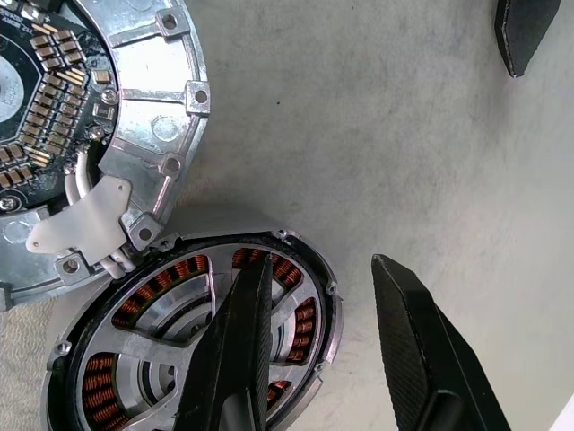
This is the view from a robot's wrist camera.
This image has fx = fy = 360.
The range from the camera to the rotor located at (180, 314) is 10 cm.
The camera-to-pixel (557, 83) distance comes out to 23 cm.
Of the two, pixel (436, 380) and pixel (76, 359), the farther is pixel (76, 359).
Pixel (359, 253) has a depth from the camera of 17 cm.
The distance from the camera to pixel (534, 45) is 20 cm.
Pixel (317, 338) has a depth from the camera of 14 cm.
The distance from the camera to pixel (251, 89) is 12 cm.
